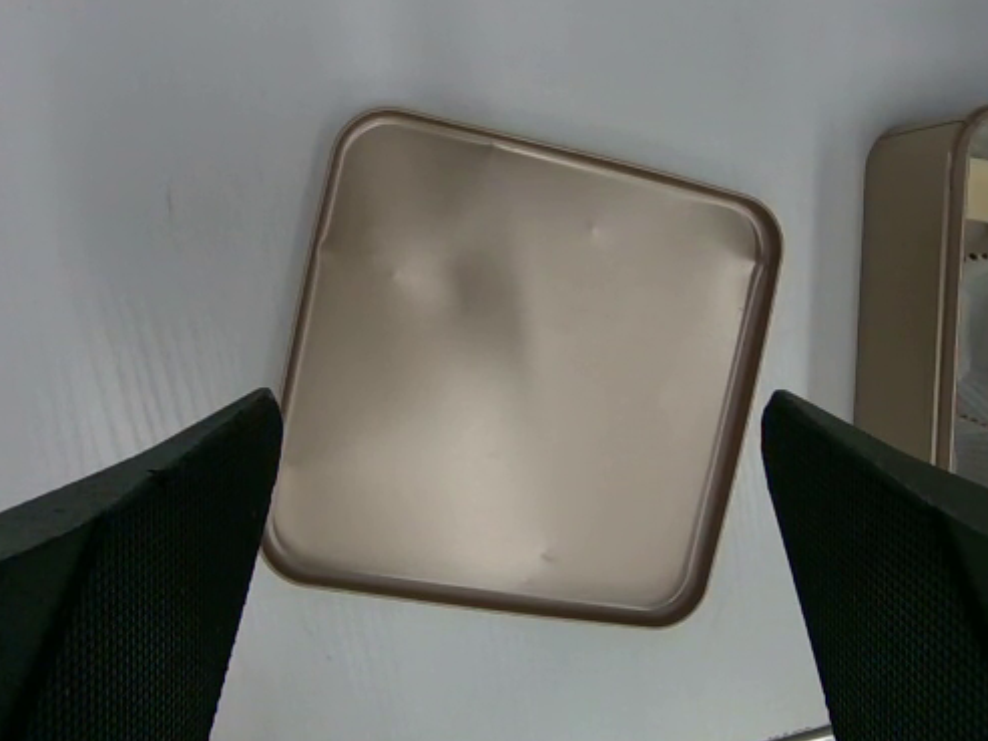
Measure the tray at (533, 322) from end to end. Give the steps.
Physical size: about 18.9 cm
Edges: (471, 605), (568, 151)
Size in the image = sqrt((568 - 471)^2 + (605 - 151)^2) = 464 px
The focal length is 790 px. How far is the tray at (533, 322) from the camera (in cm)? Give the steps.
Distance from the camera = focal length * physical size / size in the image = 790 * 18.9 / 464 = 32.2 cm
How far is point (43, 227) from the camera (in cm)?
28.1
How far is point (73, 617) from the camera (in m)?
0.082
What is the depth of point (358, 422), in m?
0.309
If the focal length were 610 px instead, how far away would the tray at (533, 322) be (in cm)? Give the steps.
Distance from the camera = focal length * physical size / size in the image = 610 * 18.9 / 464 = 24.8 cm
